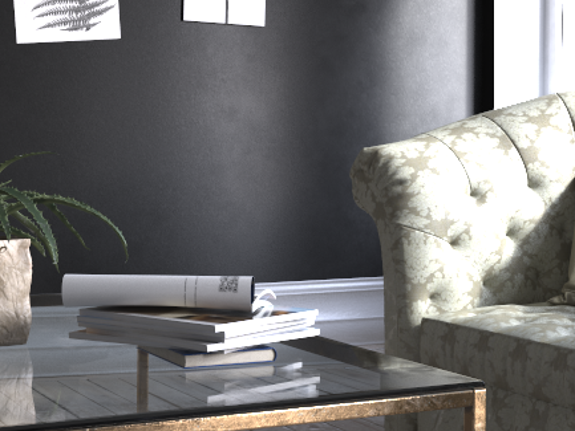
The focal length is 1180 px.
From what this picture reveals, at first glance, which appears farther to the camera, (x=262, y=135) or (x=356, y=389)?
(x=262, y=135)

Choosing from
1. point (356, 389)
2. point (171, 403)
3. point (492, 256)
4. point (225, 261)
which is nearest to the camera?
point (171, 403)

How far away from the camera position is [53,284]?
5058mm

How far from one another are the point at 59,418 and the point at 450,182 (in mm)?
2419

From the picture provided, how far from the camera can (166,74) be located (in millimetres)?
5259

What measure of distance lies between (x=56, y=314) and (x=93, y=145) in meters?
2.68

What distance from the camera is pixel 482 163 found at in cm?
382

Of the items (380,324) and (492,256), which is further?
(380,324)

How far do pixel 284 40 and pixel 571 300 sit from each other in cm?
236

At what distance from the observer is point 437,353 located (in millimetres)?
3508

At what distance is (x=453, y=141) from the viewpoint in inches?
152

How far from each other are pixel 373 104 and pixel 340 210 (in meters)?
0.54

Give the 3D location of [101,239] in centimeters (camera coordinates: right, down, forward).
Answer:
(-82, 11, 515)

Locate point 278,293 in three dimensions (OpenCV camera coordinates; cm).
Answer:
(-4, 37, 553)

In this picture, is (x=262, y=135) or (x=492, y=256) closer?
(x=492, y=256)

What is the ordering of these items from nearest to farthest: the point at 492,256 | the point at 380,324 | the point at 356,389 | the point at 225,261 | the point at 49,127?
the point at 356,389, the point at 492,256, the point at 49,127, the point at 225,261, the point at 380,324

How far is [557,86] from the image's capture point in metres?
6.01

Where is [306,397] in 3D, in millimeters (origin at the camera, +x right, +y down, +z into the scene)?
(25, 252, 1630)

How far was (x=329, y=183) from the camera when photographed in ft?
18.6

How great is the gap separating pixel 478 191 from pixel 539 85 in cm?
246

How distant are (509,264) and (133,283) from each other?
2095 millimetres

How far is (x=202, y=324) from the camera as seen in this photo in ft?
5.90

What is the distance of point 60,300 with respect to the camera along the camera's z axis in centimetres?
278
